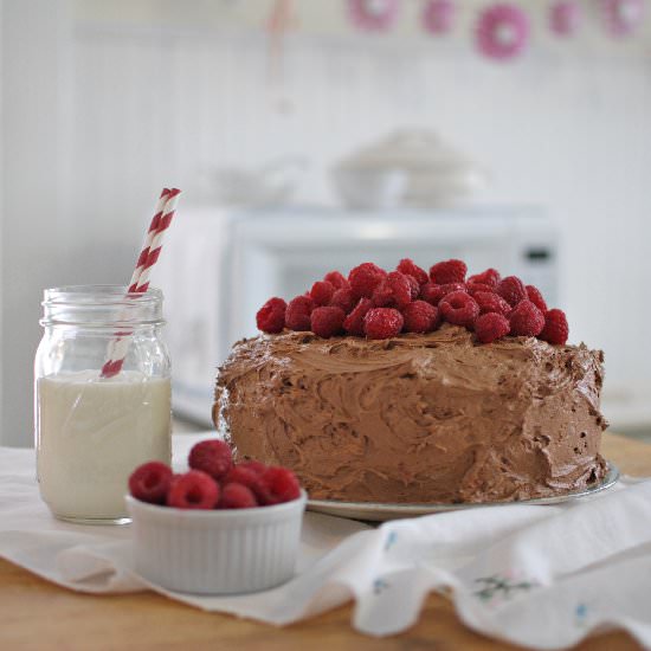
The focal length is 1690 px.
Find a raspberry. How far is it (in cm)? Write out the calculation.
Position in the image: (193, 491)
Opposite edges: (167, 494), (218, 489)
Apparent size = √((218 - 167)² + (494 - 489)²) = 51 px
Real size ≈ 2.5 cm
Depth = focal length × real size / apparent size = 1690 × 2.5 / 51 = 82.8 cm
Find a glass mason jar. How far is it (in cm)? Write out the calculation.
Position in the image: (98, 404)
Opposite edges: (89, 522), (108, 285)
Apparent size = √((108 - 89)² + (522 - 285)²) = 238 px
Real size ≈ 13.3 cm
Depth = focal length × real size / apparent size = 1690 × 13.3 / 238 = 94.4 cm
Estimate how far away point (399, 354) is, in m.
0.947
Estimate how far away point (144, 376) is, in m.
0.962
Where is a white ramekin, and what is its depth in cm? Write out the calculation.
Position in the image: (217, 547)
Opposite edges: (134, 547), (297, 545)
Apparent size = √((297 - 134)² + (547 - 545)²) = 163 px
Real size ≈ 8.0 cm
Depth = focal length × real size / apparent size = 1690 × 8.0 / 163 = 82.9 cm
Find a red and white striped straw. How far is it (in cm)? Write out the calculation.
Position in the image: (142, 274)
Opposite edges: (109, 375), (173, 188)
Apparent size = √((173 - 109)² + (375 - 188)²) = 198 px
Real size ≈ 11.1 cm
Depth = focal length × real size / apparent size = 1690 × 11.1 / 198 = 94.7 cm
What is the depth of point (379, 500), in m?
0.940
